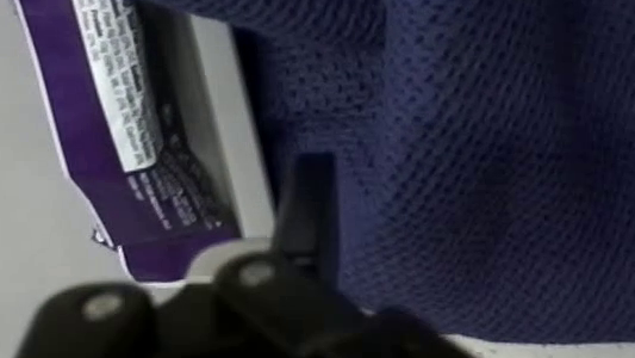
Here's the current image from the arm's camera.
Question: I want to know how far the purple packet at (100,82) is from the camera. Report lengths in cm. Roughly is fine. Number only.
Answer: 27

Question: The spot at (297,80) vs the spot at (517,25): is the first one farther from the camera? Answer yes or no.
Answer: Yes.

Question: Is the spot at (337,340) more in the foreground than the spot at (94,203)? Answer yes or no.
Answer: Yes.

Question: How far is the spot at (109,232) from where the picture was taken, in cm? Roughly is fine. Number only.
Answer: 30

Question: What's the spatial distance between the purple packet at (100,82) and the spot at (94,203), in cm? Roughly is fine. Number only.
Answer: 4

Question: Determine the distance from the spot at (517,25) to the spot at (337,340). Report lengths in cm. Roughly is fine. Number only.
Answer: 15

